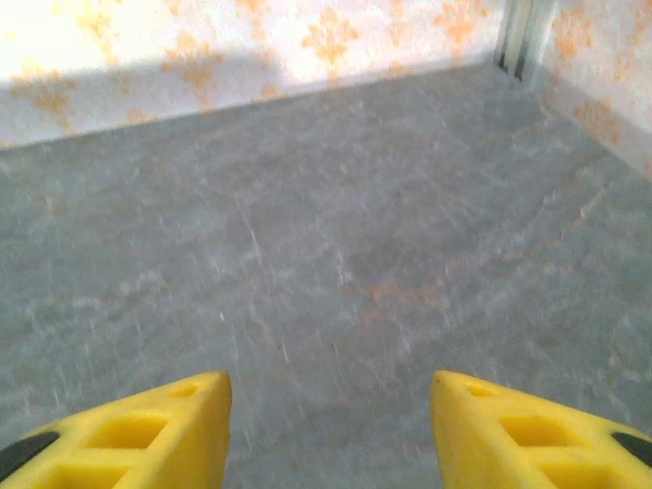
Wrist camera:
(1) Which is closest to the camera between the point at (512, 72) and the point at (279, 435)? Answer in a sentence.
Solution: It looks like the point at (279, 435) is nearer.
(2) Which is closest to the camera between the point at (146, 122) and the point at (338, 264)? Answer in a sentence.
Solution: It looks like the point at (338, 264) is nearer.
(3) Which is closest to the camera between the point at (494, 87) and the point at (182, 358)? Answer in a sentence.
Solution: It looks like the point at (182, 358) is nearer.
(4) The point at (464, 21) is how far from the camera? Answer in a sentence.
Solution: It's about 16.8 inches away.
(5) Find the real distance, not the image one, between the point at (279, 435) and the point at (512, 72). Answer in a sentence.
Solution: My estimate is 17.5 inches.
